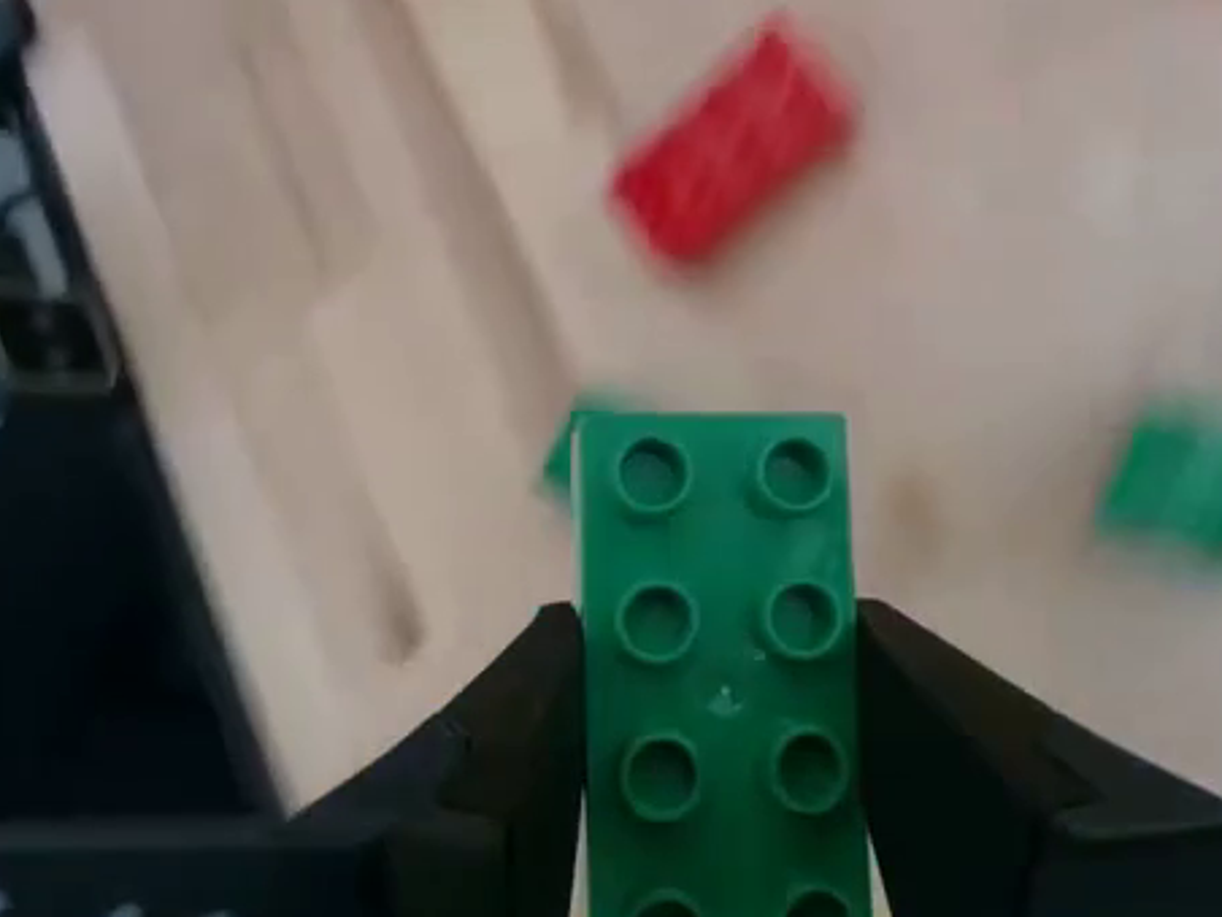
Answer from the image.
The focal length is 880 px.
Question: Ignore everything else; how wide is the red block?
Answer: 3.2 centimetres

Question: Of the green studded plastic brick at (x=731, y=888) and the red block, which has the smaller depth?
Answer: The green studded plastic brick

